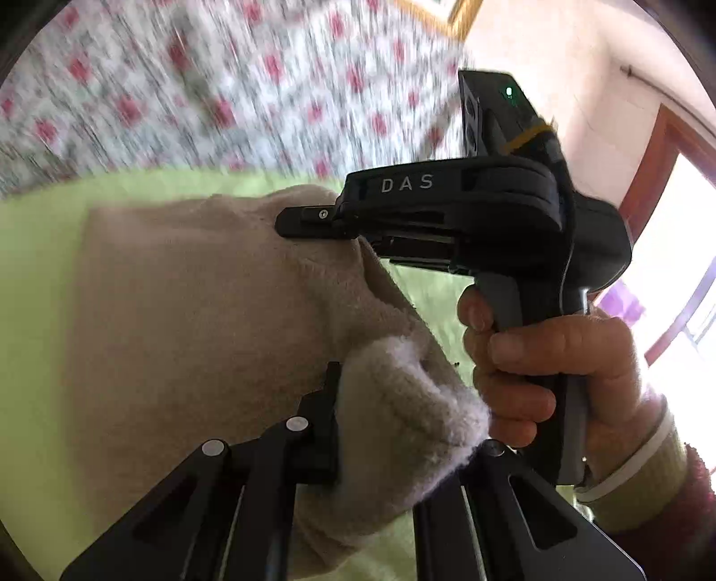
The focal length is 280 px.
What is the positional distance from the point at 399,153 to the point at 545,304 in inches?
19.16

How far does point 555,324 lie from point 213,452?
11.3 cm

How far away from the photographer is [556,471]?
0.070 metres

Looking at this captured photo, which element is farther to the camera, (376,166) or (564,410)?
(376,166)

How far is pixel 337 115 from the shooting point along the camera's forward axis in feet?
1.197

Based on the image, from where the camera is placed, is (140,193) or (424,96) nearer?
(140,193)

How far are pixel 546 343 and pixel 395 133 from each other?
1.605 feet

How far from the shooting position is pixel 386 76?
1.180 ft

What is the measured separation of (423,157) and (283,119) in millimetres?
301

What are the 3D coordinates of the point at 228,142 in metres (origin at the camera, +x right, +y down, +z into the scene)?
(-0.174, -0.221, 0.311)

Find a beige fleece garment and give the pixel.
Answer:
(201, 313)

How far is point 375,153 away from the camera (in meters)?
0.449

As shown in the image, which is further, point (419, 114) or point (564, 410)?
point (419, 114)

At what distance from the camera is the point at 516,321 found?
8.8 cm

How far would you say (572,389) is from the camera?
73 millimetres

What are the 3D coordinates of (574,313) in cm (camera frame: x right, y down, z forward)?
(7.9, 0.4, 7.5)

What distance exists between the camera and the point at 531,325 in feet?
0.268

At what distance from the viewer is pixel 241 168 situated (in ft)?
1.153
